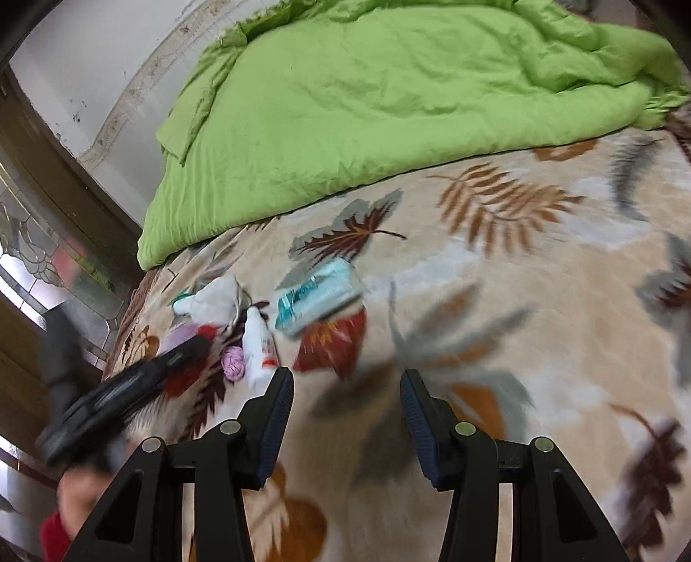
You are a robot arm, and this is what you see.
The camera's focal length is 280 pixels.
**Estimate how far from the lens the lilac scrap @ (234, 363) is. A rough figure will do.**
Somewhere near 0.24 metres.

**Please report the distance between the lens and the spot at pixel (451, 197). A rough figure will do.**
That's 0.26 metres.

**For this image, determine the depth of the sock @ (213, 298). A rough figure will do.**
About 0.27 metres from the camera.

**Work out how far the white bottle @ (258, 347) is from the camera's viewpoint. A rough figure will do.**
0.23 metres.

**How big is the depth gap between the spot at pixel (217, 246) and the spot at pixel (400, 434)? A rough figure will do.**
Approximately 0.29 metres.

**Depth of the tissue pack @ (317, 296) from the viewer? A rough figure will do.**
Its depth is about 0.22 metres.

**If I'm looking through this camera, how far away is the spot at pixel (524, 195)? A rough figure will do.**
The camera is 0.22 metres from the spot at pixel (524, 195).

**Report the depth value at the spot at pixel (112, 318). A rough figure will do.**
The camera is 0.75 metres from the spot at pixel (112, 318).

